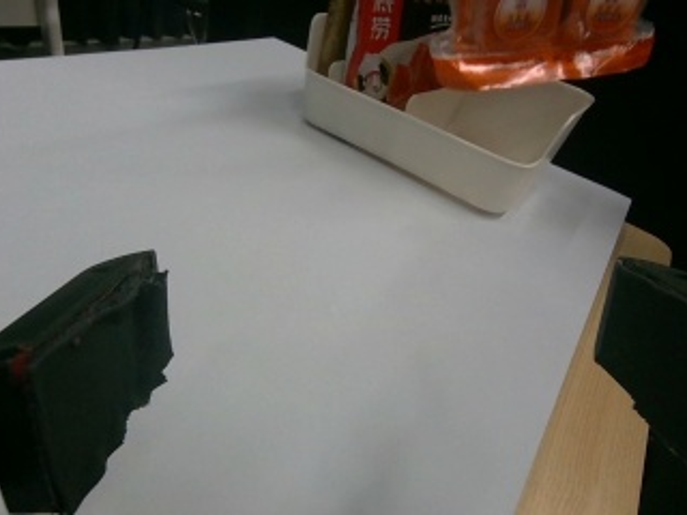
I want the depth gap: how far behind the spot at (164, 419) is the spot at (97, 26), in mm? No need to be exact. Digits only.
1940

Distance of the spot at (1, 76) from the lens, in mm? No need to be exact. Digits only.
374

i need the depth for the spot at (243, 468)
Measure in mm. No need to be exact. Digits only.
176

